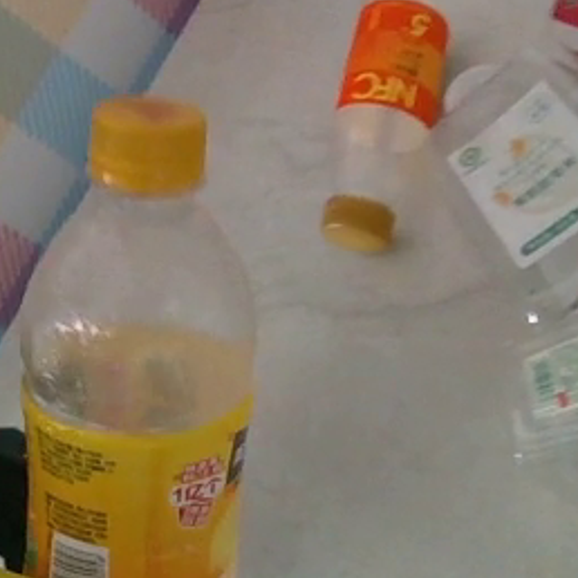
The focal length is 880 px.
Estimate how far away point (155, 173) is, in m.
0.221
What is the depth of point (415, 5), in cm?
51.4
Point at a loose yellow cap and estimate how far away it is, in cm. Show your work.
Location: (359, 222)
Edges: (324, 216), (394, 230)
Span in the image = √((394 - 324)² + (230 - 216)²) = 71 px
Real span ≈ 3.9 cm
Depth = focal length × real span / span in the image = 880 × 3.9 / 71 = 48.3 cm
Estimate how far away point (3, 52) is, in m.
0.832
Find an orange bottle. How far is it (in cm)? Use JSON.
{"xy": [388, 81], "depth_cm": 49.6}
